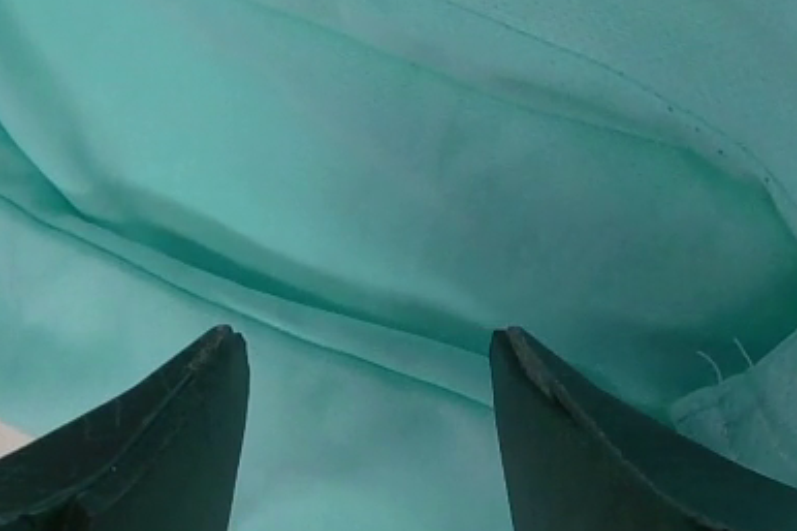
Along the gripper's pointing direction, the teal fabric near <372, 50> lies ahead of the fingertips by 5.7 cm.
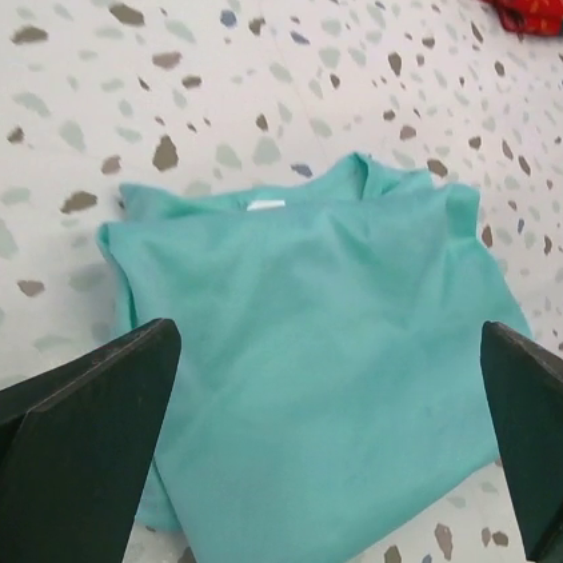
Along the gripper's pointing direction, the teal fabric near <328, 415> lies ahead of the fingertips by 3.7 cm.
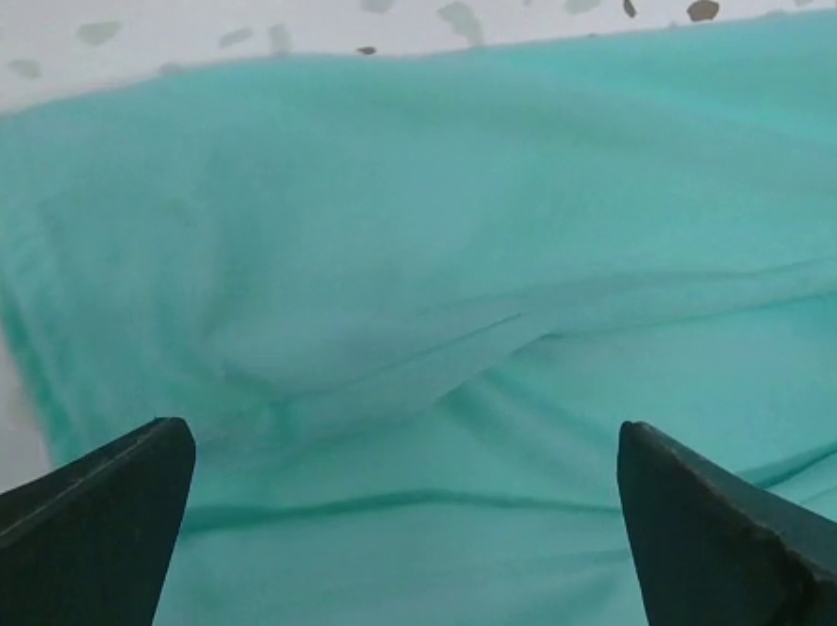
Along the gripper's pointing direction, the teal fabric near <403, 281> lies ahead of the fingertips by 8.9 cm.
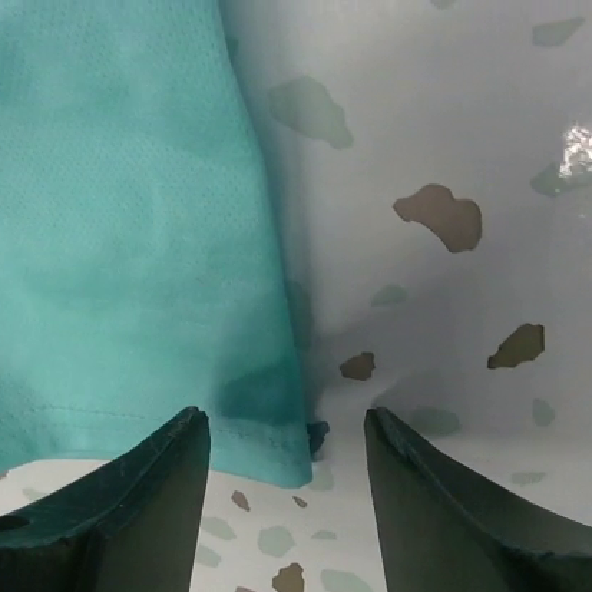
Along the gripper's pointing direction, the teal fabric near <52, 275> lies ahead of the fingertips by 3.3 cm.
